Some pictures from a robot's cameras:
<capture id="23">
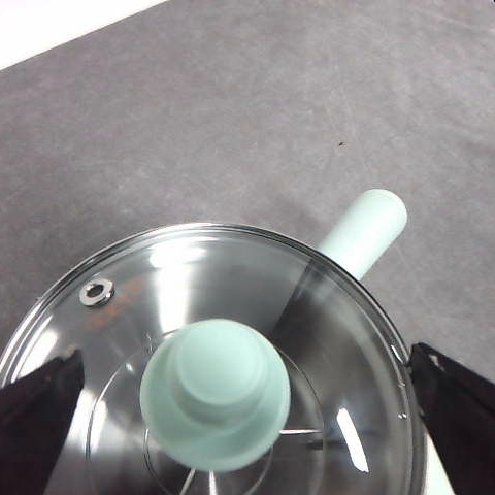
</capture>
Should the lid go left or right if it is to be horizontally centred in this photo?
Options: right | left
left

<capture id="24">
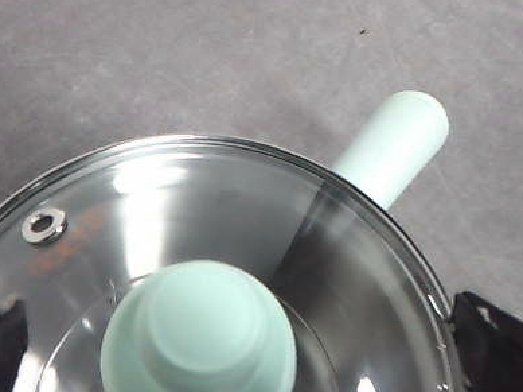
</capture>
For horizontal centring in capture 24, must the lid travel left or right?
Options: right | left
left

